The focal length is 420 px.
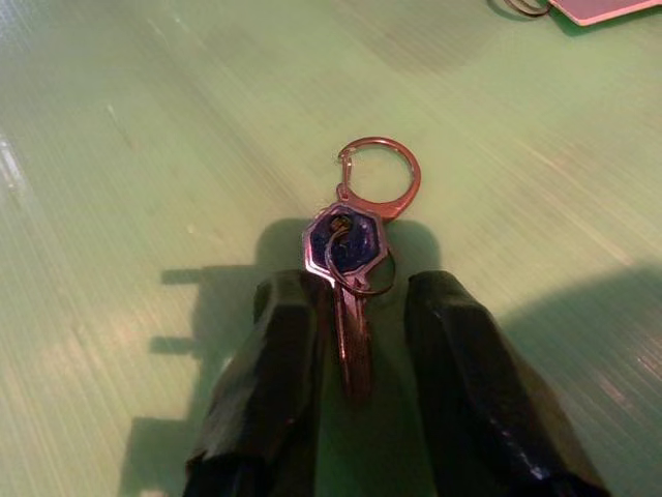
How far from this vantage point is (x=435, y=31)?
137mm

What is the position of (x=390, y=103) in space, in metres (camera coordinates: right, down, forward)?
(0.015, -0.045, 0.125)

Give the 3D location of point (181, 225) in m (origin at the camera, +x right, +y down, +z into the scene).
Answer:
(-0.043, -0.007, 0.111)

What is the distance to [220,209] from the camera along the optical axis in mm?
112

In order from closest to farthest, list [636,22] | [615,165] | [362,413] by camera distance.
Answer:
1. [362,413]
2. [615,165]
3. [636,22]

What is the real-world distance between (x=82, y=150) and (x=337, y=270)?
0.288ft

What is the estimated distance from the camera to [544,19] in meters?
0.14

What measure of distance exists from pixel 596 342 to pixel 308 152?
3.37 inches

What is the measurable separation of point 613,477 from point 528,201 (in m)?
0.06

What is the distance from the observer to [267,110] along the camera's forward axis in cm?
12.7

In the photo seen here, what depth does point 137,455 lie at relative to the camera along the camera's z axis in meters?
0.09

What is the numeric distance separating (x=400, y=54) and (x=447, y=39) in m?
0.02

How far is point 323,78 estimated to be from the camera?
0.429 ft

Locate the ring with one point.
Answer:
(381, 179)

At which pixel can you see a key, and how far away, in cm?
(345, 264), 10.9 cm

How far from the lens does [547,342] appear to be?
93 millimetres

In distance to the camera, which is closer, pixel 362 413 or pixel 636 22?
pixel 362 413

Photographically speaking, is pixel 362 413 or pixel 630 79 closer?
pixel 362 413

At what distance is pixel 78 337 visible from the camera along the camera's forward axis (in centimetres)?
9.9
